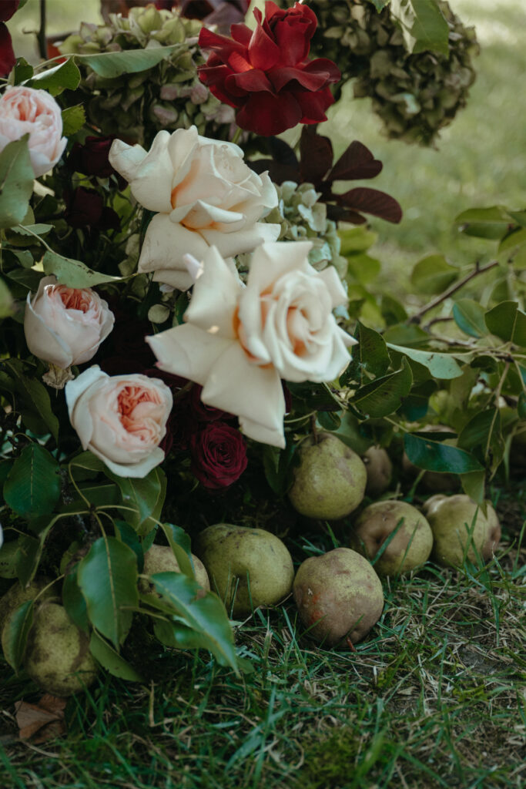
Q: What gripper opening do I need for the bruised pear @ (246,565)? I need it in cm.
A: That'd be about 5.8 centimetres.
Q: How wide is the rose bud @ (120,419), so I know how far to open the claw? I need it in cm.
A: I'd put it at 7.2 centimetres.
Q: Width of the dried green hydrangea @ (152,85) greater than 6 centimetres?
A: yep
